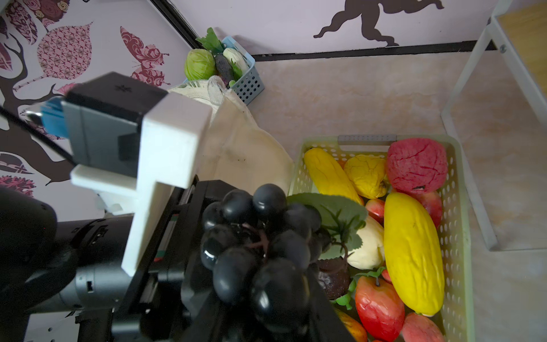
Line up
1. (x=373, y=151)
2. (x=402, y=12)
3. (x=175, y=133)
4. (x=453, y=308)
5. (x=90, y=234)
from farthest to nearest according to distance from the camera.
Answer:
(x=402, y=12) → (x=373, y=151) → (x=453, y=308) → (x=90, y=234) → (x=175, y=133)

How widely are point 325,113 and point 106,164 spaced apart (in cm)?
42.4

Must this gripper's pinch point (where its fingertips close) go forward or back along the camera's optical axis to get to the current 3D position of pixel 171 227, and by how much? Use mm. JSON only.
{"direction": "forward", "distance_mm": 26}

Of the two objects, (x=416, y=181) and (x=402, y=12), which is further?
(x=402, y=12)

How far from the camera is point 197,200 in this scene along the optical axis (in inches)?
5.28

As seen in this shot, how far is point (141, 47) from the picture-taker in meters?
0.612

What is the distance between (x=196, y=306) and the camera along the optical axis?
0.082 metres

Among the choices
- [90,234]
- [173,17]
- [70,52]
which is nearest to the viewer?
[90,234]

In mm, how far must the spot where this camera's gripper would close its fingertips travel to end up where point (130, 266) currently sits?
78

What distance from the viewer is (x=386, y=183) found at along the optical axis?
293 mm

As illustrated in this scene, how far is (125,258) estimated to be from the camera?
10.9cm

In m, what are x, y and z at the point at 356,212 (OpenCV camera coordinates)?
(0.064, 0.033, 0.134)

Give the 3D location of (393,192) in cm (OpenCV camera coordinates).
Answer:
(18.0, 4.0, 26.9)

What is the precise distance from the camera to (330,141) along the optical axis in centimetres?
31.9

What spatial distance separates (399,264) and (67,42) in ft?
2.667

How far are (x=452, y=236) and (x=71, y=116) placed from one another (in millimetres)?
342

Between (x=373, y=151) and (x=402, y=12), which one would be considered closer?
(x=373, y=151)

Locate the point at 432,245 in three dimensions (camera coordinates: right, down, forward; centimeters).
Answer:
(18.7, 8.7, 21.4)

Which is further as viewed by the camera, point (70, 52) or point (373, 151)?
point (70, 52)

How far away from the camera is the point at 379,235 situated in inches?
10.11

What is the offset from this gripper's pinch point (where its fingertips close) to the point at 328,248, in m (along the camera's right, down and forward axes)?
(0.041, 0.001, 0.028)

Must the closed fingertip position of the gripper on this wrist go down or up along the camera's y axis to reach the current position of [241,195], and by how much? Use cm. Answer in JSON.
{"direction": "up", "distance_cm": 3.5}

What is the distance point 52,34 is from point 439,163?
815 mm

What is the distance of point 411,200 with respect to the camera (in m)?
0.232

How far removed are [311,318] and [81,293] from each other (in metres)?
0.142

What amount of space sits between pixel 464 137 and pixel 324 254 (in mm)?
339

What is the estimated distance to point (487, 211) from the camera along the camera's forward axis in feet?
0.853
